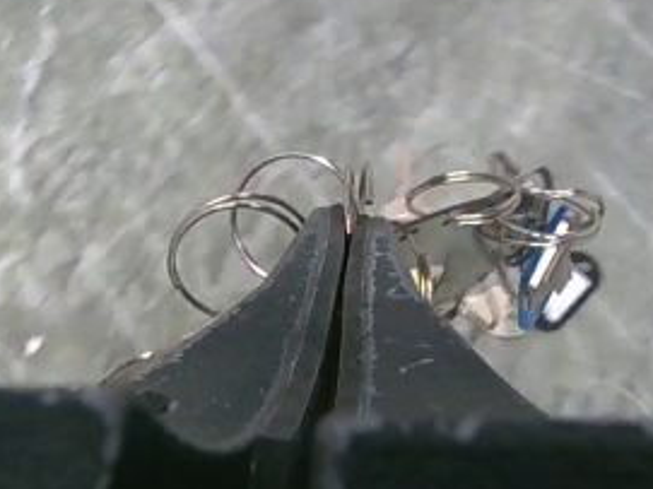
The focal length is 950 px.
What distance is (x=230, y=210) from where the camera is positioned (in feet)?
1.447

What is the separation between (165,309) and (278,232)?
0.203ft

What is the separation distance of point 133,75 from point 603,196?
9.55 inches

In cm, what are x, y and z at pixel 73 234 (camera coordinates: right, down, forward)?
(-11.1, -0.5, 42.7)

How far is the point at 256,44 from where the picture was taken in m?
0.487

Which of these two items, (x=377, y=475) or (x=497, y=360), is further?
(x=497, y=360)

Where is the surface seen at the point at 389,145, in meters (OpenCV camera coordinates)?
(0.031, -0.050, 0.467)

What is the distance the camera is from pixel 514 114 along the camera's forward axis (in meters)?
0.485

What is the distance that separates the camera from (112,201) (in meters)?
0.436

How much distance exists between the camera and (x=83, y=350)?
40.4 centimetres

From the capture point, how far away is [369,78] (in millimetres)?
485

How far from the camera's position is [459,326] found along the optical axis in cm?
42.4

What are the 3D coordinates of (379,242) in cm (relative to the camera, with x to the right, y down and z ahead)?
(0.7, -0.1, 13.1)

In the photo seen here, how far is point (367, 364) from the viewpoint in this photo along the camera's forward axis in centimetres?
8.9

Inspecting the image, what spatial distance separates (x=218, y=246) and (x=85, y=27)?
0.465ft

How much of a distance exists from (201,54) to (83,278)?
0.436 feet

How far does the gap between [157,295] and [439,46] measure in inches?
7.95

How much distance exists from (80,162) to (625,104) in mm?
282

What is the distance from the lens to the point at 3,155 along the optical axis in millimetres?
440
